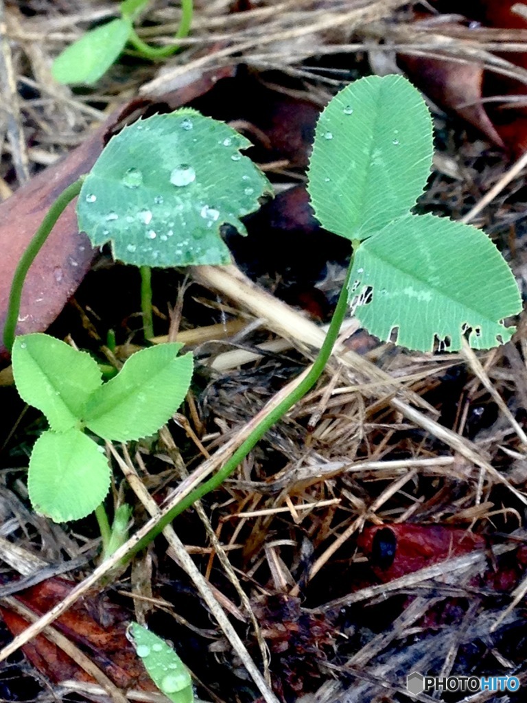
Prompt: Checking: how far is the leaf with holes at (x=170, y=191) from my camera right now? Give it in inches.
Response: I'd say 4 inches.

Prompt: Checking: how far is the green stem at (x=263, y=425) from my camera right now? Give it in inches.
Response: I'd say 4 inches.

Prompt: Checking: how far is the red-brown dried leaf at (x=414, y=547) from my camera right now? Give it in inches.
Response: I'd say 5 inches.

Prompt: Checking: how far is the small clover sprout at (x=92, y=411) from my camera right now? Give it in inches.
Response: I'd say 4 inches.

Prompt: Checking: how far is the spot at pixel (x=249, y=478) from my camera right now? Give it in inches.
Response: I'd say 5 inches.

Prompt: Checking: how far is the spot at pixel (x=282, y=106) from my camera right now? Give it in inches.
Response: I'd say 6 inches.

